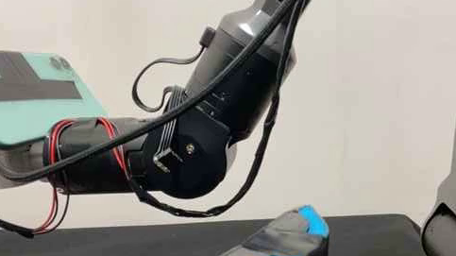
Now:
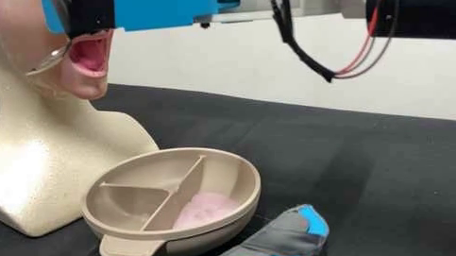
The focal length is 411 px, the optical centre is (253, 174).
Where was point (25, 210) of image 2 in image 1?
out of view
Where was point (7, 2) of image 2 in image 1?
out of view
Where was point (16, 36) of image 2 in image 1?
out of view
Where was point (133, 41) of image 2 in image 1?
out of view
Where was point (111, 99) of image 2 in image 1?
out of view
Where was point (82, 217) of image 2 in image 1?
out of view
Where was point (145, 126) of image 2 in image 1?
out of view
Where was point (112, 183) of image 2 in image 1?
out of view
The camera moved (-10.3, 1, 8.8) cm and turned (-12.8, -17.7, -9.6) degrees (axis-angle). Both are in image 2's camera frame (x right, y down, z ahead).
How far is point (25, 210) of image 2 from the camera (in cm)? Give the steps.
In image 1: out of view, so can't triangulate
Estimated depth ~ 41.1 cm
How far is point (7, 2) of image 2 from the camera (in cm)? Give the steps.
In image 1: out of view, so can't triangulate
Estimated depth ~ 34.2 cm
